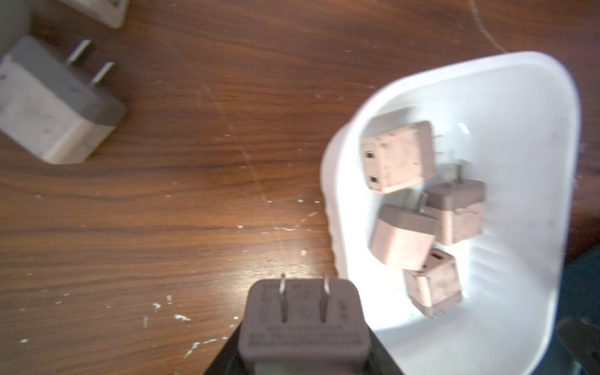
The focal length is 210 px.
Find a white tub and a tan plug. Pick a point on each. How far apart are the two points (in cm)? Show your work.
White tub: pixel (498, 104), depth ≈ 14.9 cm
Tan plug: pixel (398, 158), depth ≈ 14.9 cm
Difference in the image plane ≈ 7.9 cm
Depth difference = 14.9 − 14.9 = 0.0 cm
Distance = √(difference in the image plane² + depth difference²) = √(7.9² + 0.0²) = 7.9 cm
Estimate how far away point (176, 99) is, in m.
0.14
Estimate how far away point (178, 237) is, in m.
0.16
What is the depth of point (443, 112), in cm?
17.5
